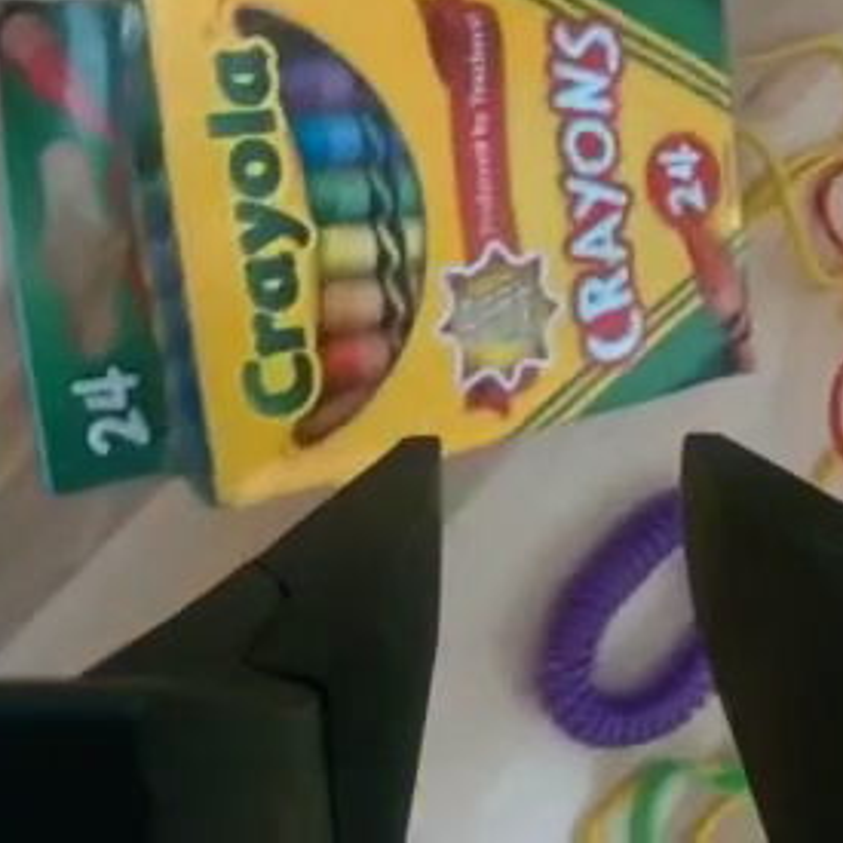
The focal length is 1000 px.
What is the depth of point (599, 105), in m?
0.154
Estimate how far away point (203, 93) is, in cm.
12.5
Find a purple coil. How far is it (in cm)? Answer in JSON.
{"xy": [608, 718], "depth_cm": 19.4}
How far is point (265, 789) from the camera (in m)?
0.046
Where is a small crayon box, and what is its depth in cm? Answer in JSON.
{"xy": [418, 139], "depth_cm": 13.9}
